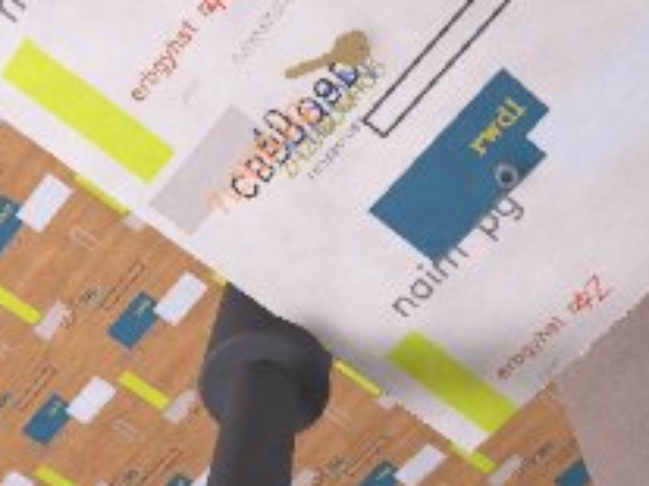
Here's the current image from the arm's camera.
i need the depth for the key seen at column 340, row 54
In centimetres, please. 49.1 cm.
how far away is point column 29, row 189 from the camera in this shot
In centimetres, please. 153.5 cm or so.
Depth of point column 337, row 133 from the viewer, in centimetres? Roughly 51.7 cm from the viewpoint.
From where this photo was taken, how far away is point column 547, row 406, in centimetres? Point column 547, row 406 sits about 170.6 cm away.
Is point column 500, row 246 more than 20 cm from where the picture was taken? Yes.
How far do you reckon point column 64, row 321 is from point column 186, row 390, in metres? Estimated: 0.275 m.
